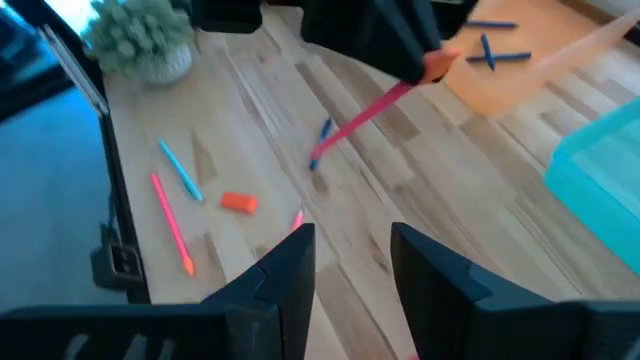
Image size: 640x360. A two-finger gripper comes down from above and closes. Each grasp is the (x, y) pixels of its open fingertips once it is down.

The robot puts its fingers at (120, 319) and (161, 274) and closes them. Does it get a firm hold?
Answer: No

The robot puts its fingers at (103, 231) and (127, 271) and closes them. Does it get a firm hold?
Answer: No

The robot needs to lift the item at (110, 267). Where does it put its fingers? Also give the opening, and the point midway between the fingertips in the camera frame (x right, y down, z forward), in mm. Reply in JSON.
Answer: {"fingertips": [[89, 273], [139, 229]], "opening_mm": 77, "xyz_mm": [-267, 88, 406]}

